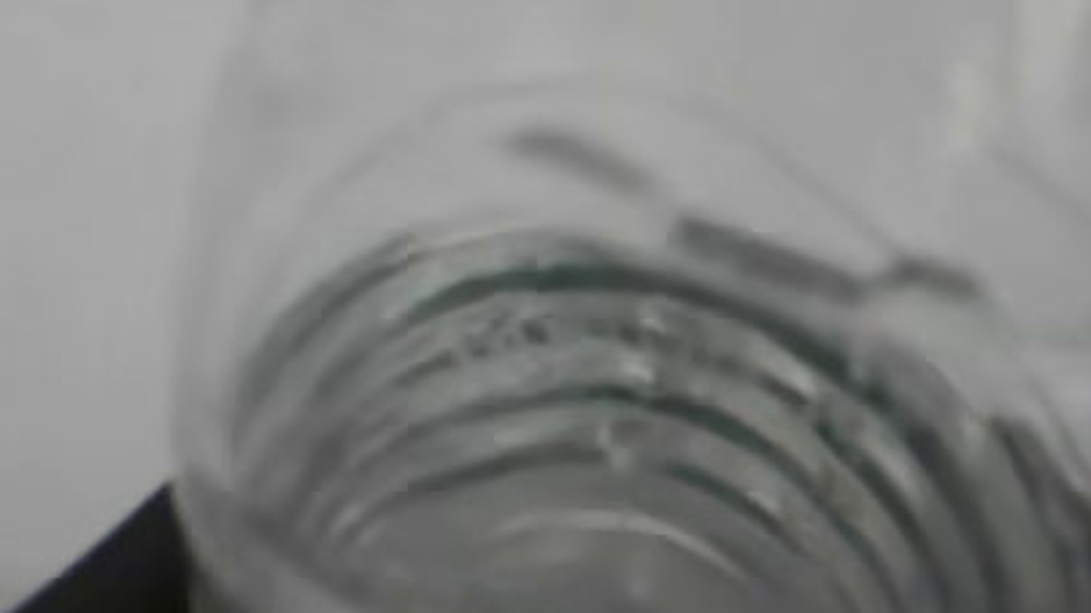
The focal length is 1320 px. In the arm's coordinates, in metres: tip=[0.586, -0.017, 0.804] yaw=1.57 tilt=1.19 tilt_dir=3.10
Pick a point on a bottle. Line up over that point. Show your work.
Bottle: pixel (770, 147)
Spot straight below the gripper: below the image
Gap right in the image ≈ 0.043 m
Gap up in the image ≈ 0.139 m
Image right, in the arm's axes = (cos(yaw), sin(yaw)) = (cos(1.57), sin(1.57)) = (0.001, 1.000)
Image up, in the arm's axes = (-sin(yaw), cos(yaw)) = (-1.000, 0.001)
Move = gap right · image right + gap up · image up = 0.043 · (0.001, 1.000) + 0.139 · (-1.000, 0.001) = (-0.139, 0.043) m
Target = tip + move = (0.586, -0.017) + (-0.139, 0.043) = (0.447, 0.026) m
Length of the move = √((-0.139)² + 0.043²) = 0.145 m
Lined up before the move (within 0.02 m)? 0.145 ≥ 0.02, so no
